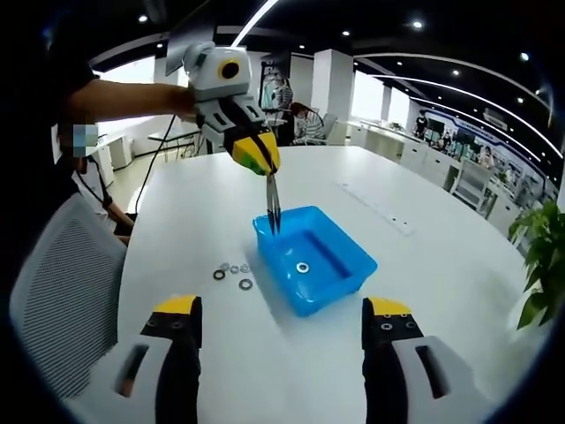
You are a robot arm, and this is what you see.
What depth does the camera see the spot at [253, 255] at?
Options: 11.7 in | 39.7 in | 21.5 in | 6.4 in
11.7 in
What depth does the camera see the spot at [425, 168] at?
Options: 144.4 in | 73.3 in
73.3 in
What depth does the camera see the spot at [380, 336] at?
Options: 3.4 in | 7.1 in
3.4 in
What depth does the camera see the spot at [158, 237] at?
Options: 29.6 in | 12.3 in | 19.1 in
12.3 in
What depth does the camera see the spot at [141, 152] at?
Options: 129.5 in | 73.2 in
129.5 in
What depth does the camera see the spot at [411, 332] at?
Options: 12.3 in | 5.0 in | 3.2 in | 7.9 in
3.2 in
